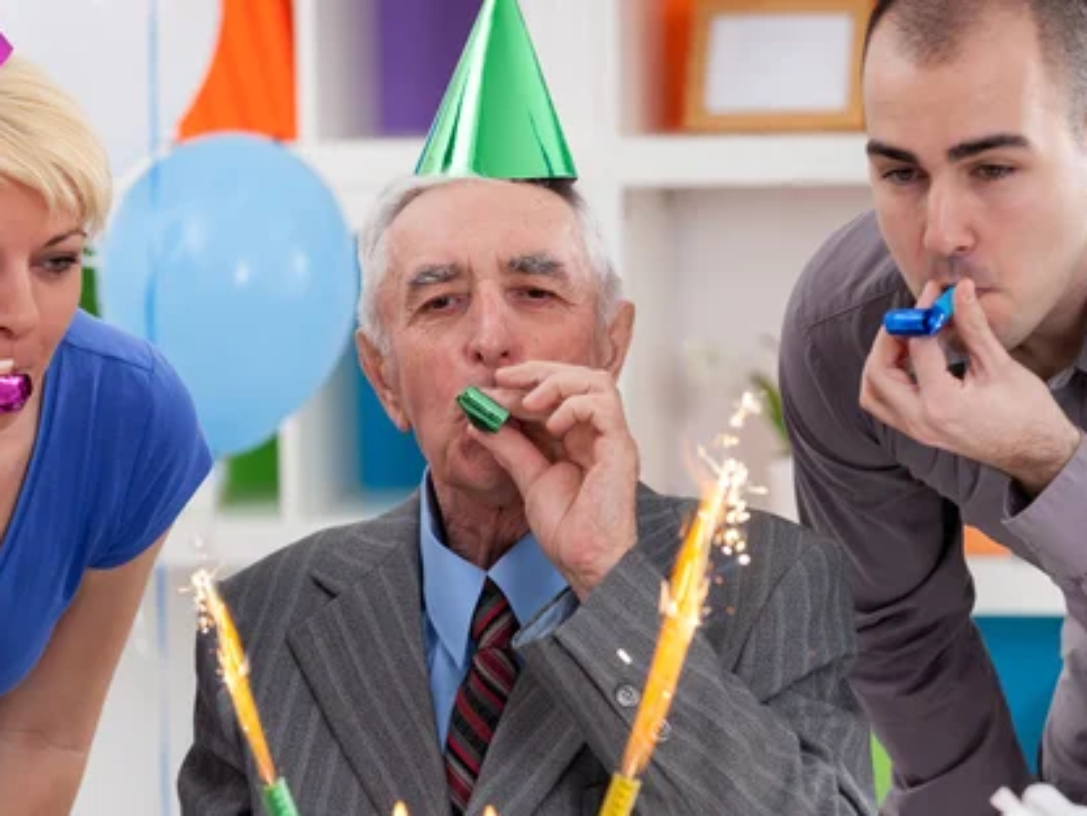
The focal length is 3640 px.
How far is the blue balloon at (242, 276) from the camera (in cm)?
329.9
